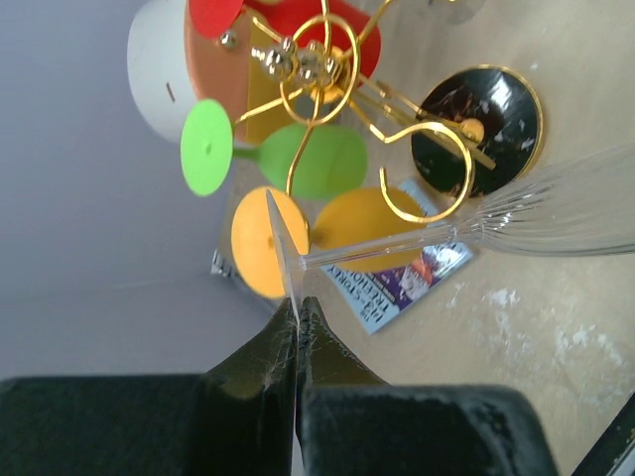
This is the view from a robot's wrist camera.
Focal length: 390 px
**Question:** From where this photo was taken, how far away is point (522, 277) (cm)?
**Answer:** 44.3 centimetres from the camera.

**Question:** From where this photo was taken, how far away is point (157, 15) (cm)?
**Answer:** 46.0 centimetres from the camera.

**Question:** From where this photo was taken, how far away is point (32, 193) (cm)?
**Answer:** 57.4 centimetres from the camera.

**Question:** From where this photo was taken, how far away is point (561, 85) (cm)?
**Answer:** 40.4 centimetres from the camera.

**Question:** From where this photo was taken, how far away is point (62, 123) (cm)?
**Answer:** 56.2 centimetres from the camera.

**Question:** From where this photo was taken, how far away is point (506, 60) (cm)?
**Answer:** 43.8 centimetres from the camera.

